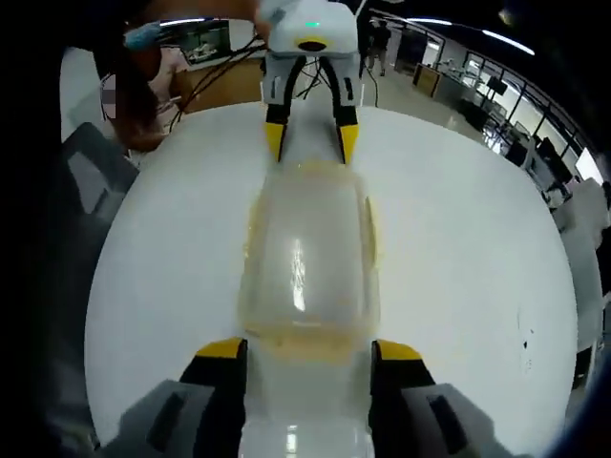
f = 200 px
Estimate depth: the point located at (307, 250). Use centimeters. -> 17.4 cm
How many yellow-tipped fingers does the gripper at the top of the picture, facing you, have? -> Two fingers
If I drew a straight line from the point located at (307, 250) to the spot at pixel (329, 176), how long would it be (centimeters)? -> 10.0 cm
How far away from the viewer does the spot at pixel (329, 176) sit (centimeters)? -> 22.2 cm
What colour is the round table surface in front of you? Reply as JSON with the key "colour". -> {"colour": "white"}
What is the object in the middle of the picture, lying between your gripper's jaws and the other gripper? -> It is a translucent plastic container.
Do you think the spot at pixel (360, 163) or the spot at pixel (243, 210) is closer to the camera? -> the spot at pixel (243, 210)
